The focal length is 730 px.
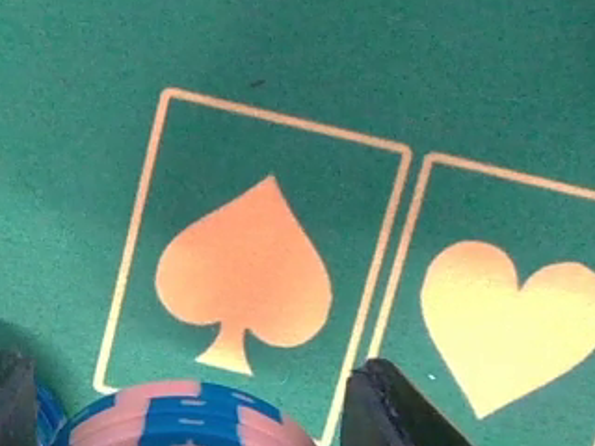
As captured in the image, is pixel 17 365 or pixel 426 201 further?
pixel 426 201

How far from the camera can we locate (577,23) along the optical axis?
122 mm

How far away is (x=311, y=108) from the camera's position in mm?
122

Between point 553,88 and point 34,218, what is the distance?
89 millimetres

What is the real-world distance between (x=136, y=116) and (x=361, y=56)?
39mm

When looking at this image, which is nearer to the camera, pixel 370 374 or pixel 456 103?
pixel 370 374

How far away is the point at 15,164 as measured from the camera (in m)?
0.120

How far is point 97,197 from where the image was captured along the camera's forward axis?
0.122 meters

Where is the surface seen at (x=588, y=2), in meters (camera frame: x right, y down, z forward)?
(0.047, -0.036, 0.122)

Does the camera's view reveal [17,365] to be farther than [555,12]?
No

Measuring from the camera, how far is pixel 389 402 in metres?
0.082

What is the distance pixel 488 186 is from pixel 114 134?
0.207 ft

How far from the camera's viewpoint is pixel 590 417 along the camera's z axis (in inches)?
5.43

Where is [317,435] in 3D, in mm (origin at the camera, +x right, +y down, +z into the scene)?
(3, 37, 135)

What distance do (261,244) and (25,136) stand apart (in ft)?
0.146

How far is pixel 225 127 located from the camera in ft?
0.398

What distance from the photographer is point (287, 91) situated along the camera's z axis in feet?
0.396
